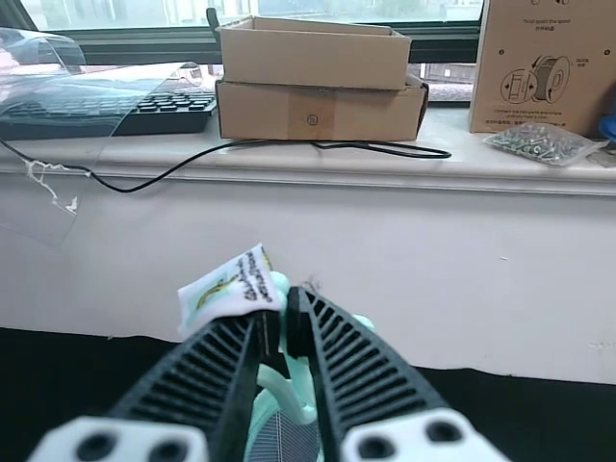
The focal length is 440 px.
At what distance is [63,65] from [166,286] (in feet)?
0.838

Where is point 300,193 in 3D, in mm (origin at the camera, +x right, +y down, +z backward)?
(-3, -26, -369)

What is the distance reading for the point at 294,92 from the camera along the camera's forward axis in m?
0.331

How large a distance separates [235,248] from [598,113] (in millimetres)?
327

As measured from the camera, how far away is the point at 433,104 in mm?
459

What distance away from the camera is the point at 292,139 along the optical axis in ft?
1.158

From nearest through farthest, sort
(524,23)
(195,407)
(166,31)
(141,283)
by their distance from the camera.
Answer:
(195,407) → (524,23) → (141,283) → (166,31)

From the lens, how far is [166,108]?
38.5 cm

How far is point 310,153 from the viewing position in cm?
34.5

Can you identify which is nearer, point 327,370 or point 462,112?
point 327,370

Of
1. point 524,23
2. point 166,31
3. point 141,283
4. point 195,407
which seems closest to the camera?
point 195,407

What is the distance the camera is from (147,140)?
378mm

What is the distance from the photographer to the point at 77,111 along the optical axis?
0.392 meters

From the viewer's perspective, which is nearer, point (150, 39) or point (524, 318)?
point (524, 318)

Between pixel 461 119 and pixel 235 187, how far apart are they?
0.218m

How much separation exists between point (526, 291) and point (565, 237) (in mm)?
64

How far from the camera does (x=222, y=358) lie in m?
0.100

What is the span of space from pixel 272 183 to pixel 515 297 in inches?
9.79

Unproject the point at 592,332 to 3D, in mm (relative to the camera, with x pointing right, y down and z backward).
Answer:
(282, 106, -428)

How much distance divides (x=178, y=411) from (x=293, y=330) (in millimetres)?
45

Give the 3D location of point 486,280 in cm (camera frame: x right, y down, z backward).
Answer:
(16.6, 5.1, -39.9)

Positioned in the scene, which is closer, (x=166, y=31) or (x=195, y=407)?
(x=195, y=407)

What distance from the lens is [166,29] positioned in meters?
0.647
